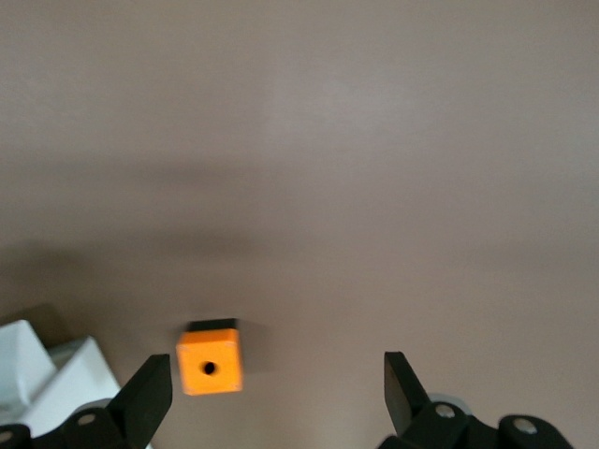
1. Along the approach direction, how far is the orange box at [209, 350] past the fingertips?
Approximately 11.9 inches.
2. Should the jaws be shifted right to match up with the orange box?
No.
